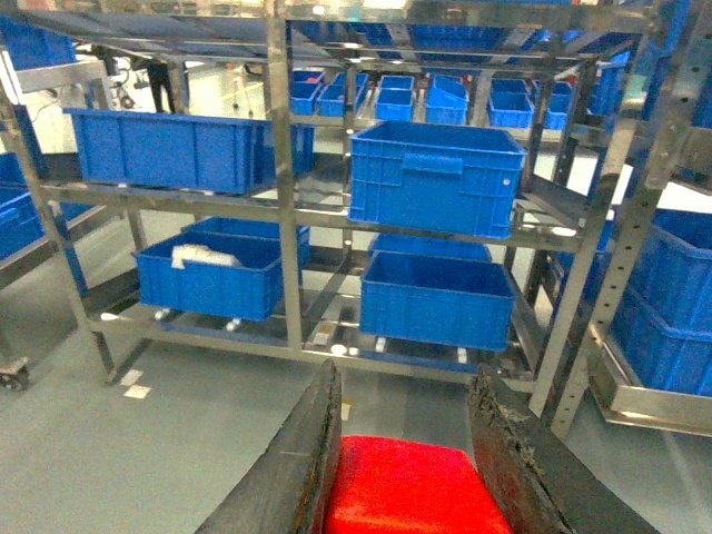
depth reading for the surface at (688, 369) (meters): 0.959
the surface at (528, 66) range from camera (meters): 1.218
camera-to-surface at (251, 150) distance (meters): 1.065
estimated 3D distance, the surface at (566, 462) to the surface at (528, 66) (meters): 1.370
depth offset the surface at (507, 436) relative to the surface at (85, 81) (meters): -1.471
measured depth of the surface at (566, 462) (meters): 0.071
